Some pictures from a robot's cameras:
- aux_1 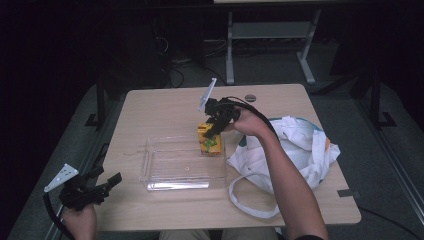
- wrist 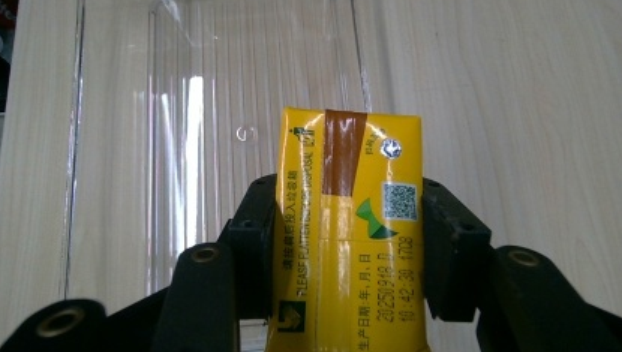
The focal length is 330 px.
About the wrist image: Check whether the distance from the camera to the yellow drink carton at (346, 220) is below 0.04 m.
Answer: no
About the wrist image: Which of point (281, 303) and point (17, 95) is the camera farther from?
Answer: point (17, 95)
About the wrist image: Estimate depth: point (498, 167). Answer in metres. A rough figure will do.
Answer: 0.24 m
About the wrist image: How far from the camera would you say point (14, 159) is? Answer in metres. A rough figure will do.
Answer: 0.24 m
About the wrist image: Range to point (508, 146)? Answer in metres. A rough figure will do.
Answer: 0.24 m
